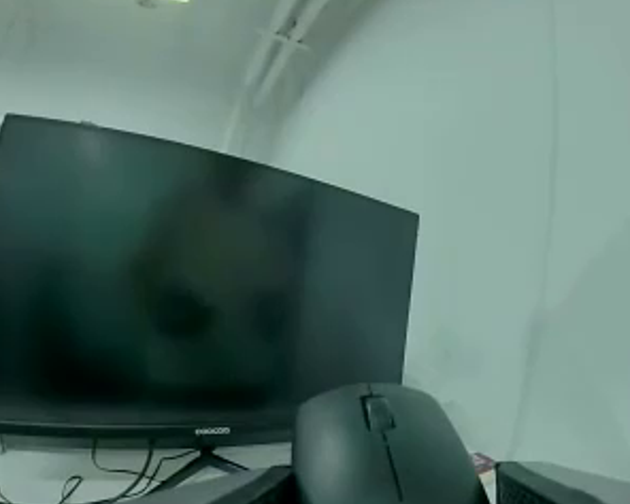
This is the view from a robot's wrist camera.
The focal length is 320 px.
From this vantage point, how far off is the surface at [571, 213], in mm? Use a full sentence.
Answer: The surface at [571, 213] lies at roughly 501 millimeters from the camera.
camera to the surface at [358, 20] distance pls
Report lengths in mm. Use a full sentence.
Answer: In this image, the depth of the surface at [358, 20] is roughly 2070 millimeters.
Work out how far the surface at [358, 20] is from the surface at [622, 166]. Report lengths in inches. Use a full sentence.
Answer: From the surface at [358, 20] to the surface at [622, 166] it is 87.2 inches.
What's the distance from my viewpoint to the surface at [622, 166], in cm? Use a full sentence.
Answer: In this image, the depth of the surface at [622, 166] is roughly 42.0 centimeters.
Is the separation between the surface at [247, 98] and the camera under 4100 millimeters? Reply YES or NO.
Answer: YES
